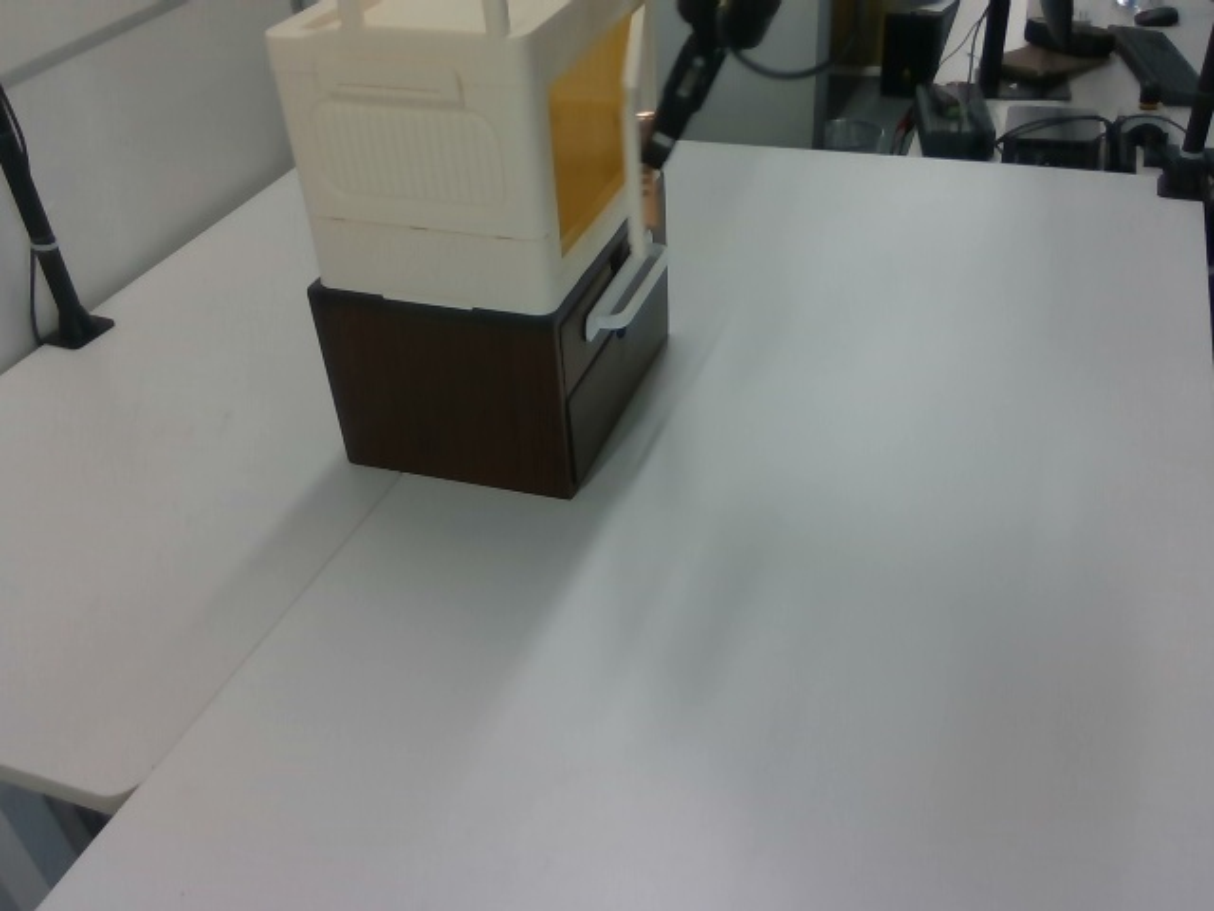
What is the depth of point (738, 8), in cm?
87.2
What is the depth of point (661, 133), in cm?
96.6
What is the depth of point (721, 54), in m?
0.942
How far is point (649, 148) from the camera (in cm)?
97.7
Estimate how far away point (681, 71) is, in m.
0.915
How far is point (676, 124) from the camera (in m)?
0.942
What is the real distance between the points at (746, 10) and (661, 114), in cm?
10.4
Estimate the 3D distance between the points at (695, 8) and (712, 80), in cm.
6.2
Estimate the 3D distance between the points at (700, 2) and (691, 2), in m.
0.010
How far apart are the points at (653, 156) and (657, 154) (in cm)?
0.4
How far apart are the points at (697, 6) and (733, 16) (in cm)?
2.9
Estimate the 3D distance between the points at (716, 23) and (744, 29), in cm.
2.3
